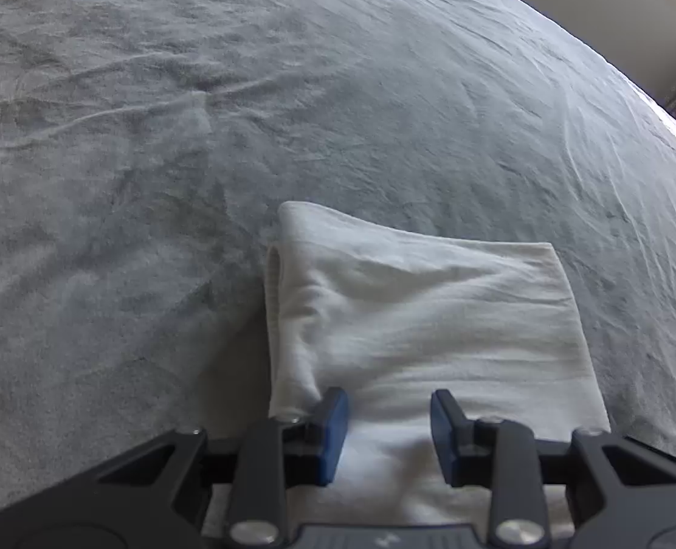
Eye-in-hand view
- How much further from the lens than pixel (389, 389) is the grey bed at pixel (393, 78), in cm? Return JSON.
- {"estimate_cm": 21.2}
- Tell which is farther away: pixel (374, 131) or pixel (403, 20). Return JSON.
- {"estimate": "pixel (403, 20)"}
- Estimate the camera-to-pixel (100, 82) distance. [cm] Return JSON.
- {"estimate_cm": 24.2}
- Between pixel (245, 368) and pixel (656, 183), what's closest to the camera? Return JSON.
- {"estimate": "pixel (245, 368)"}
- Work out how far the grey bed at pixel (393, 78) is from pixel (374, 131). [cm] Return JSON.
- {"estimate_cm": 10.1}
